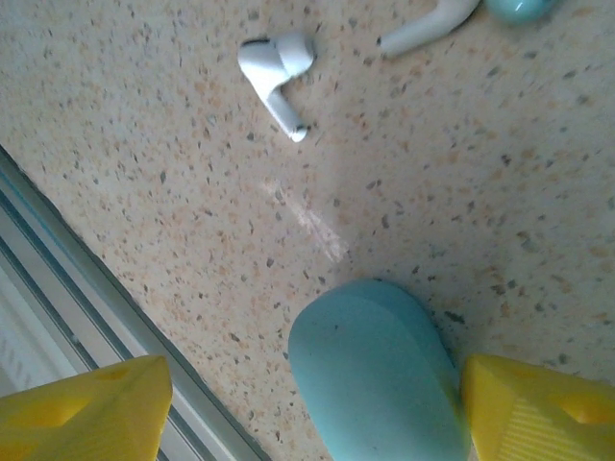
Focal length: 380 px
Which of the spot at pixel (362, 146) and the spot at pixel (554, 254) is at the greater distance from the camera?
The spot at pixel (362, 146).
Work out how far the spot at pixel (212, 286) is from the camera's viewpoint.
6.0in.
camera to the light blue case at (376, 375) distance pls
3.6in.
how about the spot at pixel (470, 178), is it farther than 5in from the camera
No.
